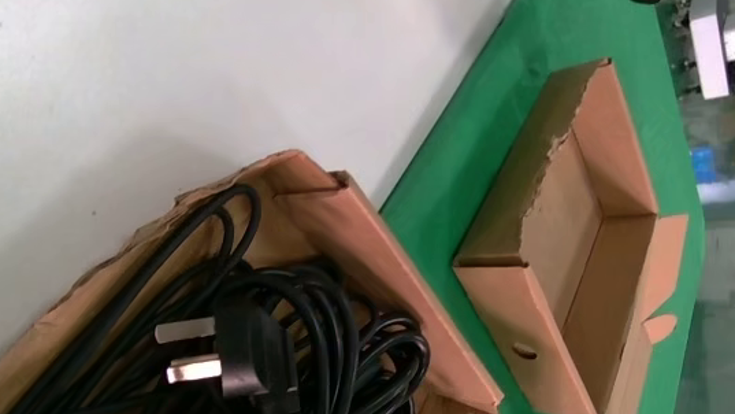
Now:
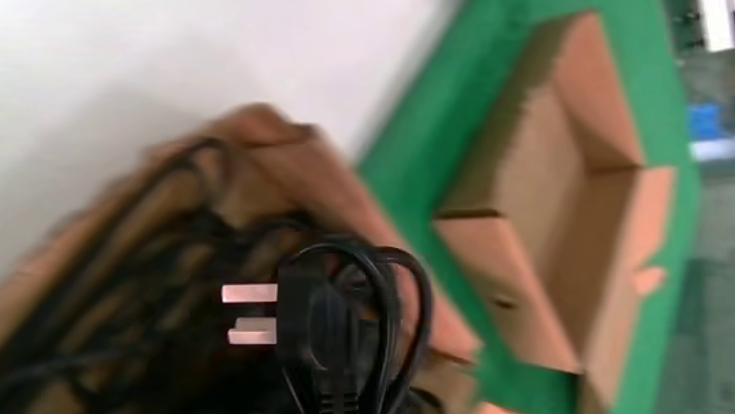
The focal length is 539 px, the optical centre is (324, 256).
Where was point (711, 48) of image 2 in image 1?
[705, 95]
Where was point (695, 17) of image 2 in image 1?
[690, 65]
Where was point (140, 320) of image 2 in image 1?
[162, 371]
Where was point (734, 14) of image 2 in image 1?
[728, 63]
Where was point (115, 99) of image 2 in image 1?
[146, 142]
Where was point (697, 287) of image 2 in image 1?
[697, 329]
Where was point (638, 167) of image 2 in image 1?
[652, 215]
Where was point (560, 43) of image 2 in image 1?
[579, 92]
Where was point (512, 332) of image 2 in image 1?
[530, 382]
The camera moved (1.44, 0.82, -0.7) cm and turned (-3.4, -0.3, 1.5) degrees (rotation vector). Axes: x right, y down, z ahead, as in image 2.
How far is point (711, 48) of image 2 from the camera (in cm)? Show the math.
In image 1: (705, 95)
Lens distortion: small
With the camera's turn undone = (705, 95) rotated by (3.4, 0.3, -1.5) degrees = (712, 49)
Disparity in x = 712 - 711 = 1 px, too small to triangulate
Depth by eye: about 399.6 cm
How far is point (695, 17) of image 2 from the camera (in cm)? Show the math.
In image 1: (690, 65)
Lens distortion: small
With the camera's turn undone = (690, 65) rotated by (3.4, 0.3, -1.5) degrees = (697, 17)
Disparity in x = 697 - 695 = 2 px, too small to triangulate
Depth by eye: about 392.5 cm
